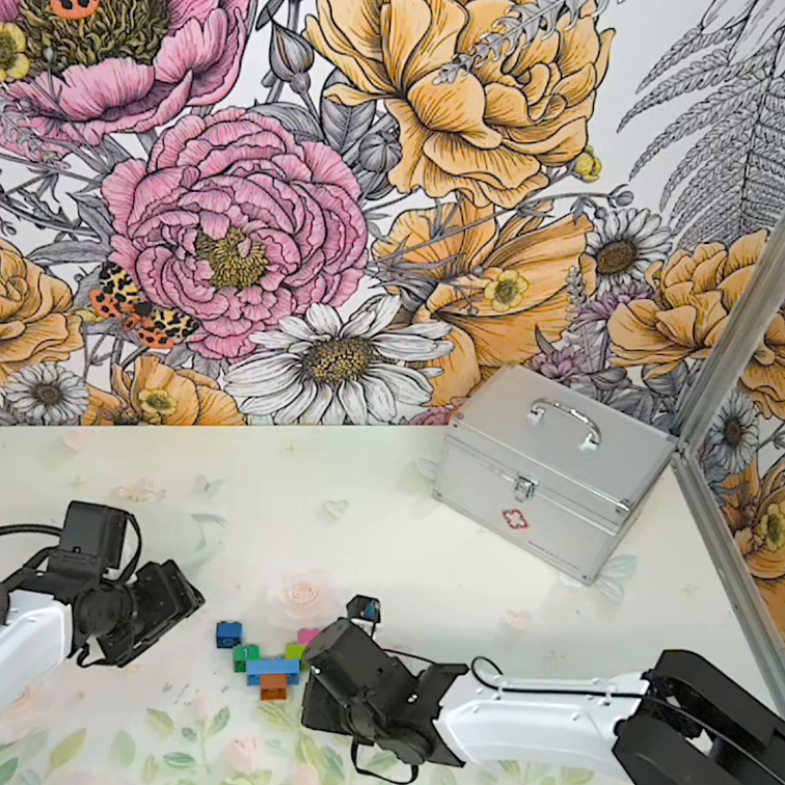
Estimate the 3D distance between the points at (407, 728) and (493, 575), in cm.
45.7
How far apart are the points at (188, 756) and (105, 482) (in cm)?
45.1
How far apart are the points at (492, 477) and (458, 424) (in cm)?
8.3
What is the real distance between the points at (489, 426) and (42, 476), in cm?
65.9
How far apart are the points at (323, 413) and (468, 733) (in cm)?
71.2
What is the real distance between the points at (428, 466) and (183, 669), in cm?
49.0
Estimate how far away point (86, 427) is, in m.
1.271
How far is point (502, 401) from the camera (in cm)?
106.0
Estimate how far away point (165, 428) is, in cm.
126.9
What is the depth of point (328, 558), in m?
1.110
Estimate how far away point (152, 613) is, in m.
0.825
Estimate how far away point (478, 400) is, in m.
1.063
